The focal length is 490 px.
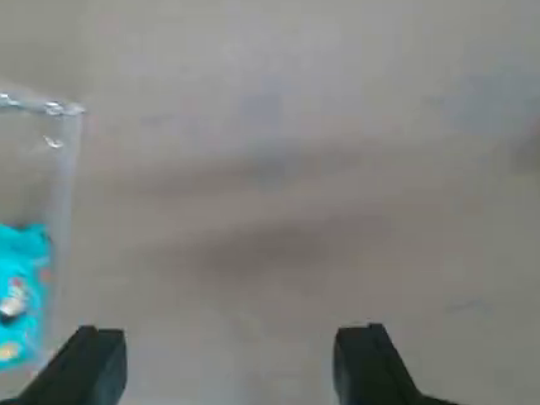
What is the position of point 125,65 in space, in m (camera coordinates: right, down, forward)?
(-0.123, -0.117, 0.409)

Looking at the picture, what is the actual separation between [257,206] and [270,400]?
0.189 meters

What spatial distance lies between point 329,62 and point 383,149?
9.1 cm

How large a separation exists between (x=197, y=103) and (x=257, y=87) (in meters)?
0.053

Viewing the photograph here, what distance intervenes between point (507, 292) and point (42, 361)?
440 mm

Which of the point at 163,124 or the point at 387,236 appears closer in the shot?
the point at 163,124

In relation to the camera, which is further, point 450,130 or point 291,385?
point 291,385

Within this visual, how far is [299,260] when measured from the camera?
450 mm

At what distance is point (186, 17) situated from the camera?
0.405 m

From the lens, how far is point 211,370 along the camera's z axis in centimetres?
46.5

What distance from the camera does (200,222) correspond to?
0.438 m

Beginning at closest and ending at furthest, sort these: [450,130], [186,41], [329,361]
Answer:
[186,41], [450,130], [329,361]

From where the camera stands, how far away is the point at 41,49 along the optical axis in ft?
1.321

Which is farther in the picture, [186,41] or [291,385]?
[291,385]

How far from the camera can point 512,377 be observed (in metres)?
0.485

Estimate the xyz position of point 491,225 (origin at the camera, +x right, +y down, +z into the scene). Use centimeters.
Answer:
(20.4, 2.1, 45.4)

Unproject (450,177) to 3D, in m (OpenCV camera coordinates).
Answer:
(0.164, -0.023, 0.443)

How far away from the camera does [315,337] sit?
1.526 ft

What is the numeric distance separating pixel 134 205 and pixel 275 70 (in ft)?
0.561

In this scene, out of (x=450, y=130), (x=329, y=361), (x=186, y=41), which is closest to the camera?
(x=186, y=41)

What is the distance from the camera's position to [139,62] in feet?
1.344

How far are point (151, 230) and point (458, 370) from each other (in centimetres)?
32.2

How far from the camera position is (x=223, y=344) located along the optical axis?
1.513 feet
